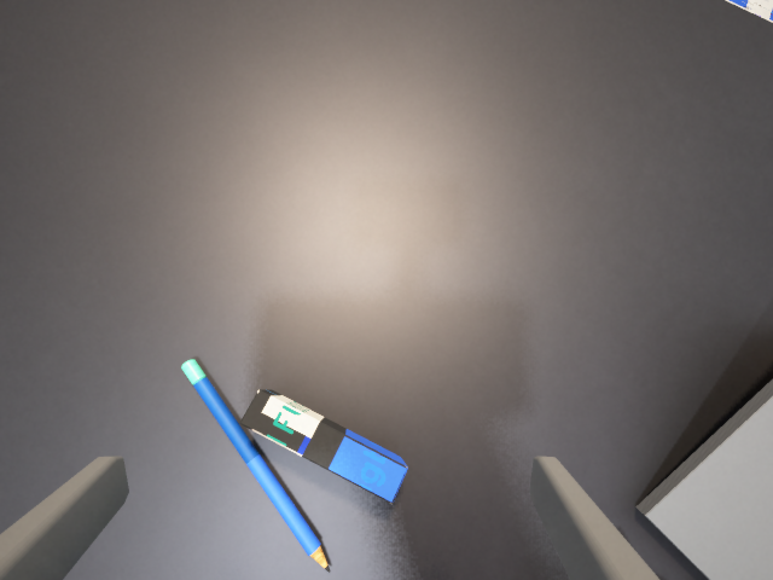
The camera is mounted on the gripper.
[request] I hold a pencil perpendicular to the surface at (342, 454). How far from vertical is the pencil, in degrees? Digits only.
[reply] 0
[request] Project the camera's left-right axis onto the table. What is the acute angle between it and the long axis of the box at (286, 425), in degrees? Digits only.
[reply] 26
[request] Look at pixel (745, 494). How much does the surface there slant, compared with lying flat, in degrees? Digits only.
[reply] 16
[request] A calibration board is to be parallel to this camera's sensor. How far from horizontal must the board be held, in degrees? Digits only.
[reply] 15
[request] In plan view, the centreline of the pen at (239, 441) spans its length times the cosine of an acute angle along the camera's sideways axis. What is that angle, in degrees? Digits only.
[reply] 52
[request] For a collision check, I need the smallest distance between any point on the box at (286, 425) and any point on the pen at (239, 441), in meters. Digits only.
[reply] 0.008
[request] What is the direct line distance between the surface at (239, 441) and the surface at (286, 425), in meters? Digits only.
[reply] 0.039
